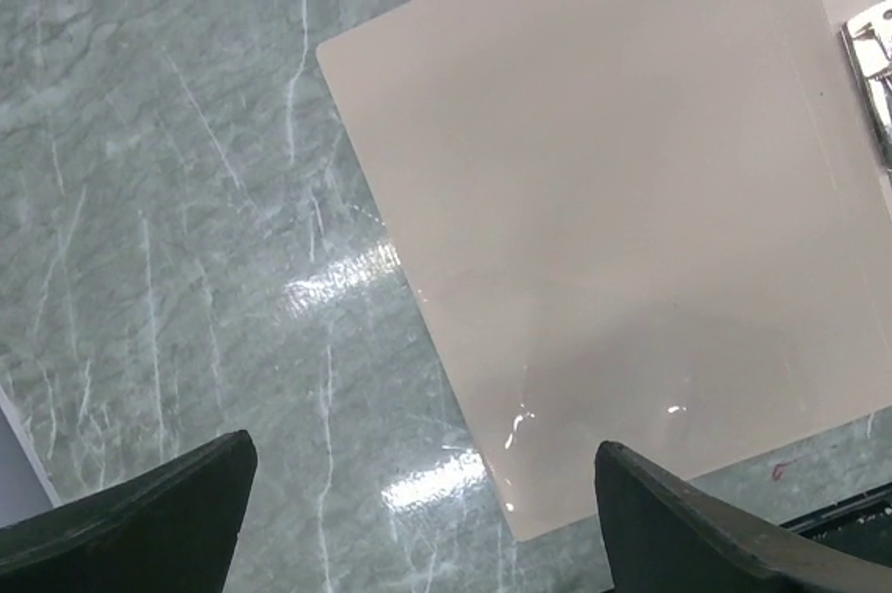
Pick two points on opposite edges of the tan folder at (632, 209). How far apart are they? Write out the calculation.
Real size ≈ 25.7 cm
Edge pixels: (414, 290), (862, 125)
Size in pixels = √((862 - 414)² + (290 - 125)²) = 477 px
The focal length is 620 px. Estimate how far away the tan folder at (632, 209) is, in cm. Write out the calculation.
Distance from the camera = focal length · real size / size in pixels = 620 · 25.7 / 477 = 33.4 cm
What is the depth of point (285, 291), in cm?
35.8
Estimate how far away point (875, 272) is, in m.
0.34
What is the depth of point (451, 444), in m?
0.36
